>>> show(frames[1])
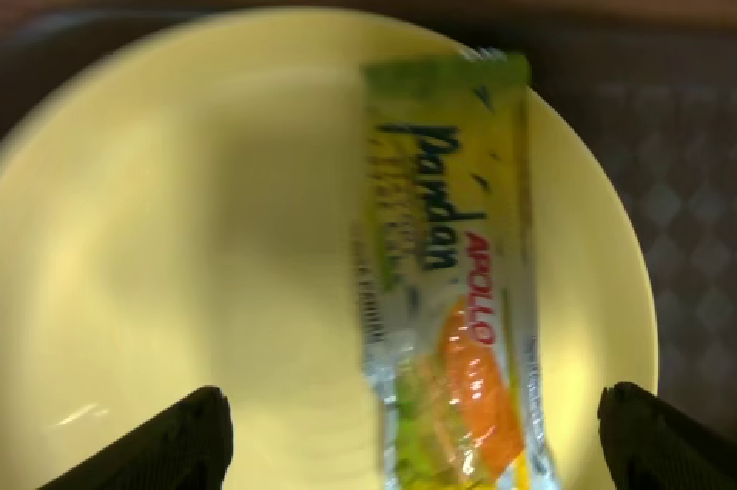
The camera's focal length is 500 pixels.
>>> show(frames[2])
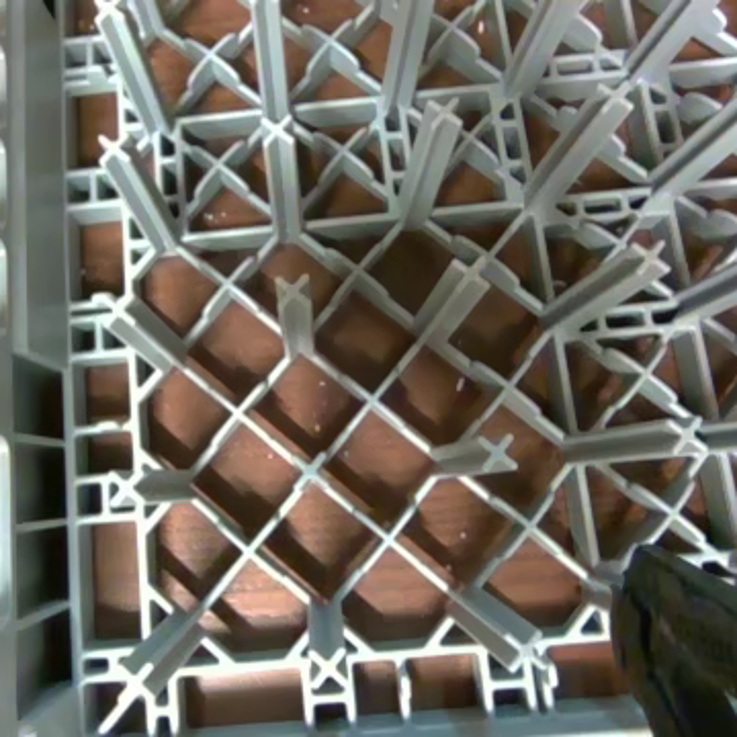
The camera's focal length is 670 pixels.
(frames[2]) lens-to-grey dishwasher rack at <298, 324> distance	22.1 cm.
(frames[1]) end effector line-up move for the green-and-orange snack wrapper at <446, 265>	Right 1.0 cm; up 0.7 cm.
